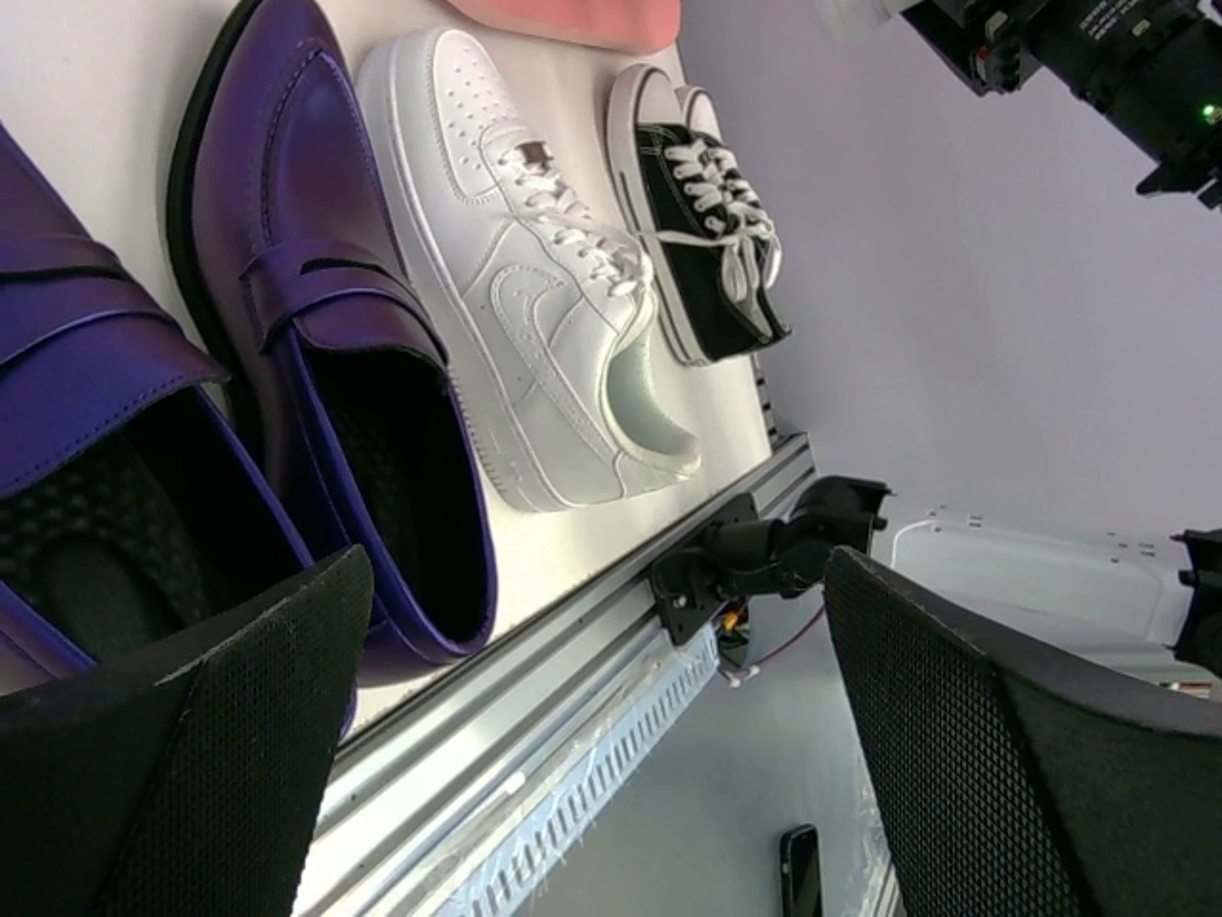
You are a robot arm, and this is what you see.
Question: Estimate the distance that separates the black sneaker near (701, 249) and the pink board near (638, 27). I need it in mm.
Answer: 197 millimetres

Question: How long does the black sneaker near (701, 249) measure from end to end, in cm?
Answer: 24.8 centimetres

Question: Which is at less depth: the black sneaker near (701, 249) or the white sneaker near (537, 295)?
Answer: The white sneaker

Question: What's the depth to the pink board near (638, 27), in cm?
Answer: 63.0 centimetres

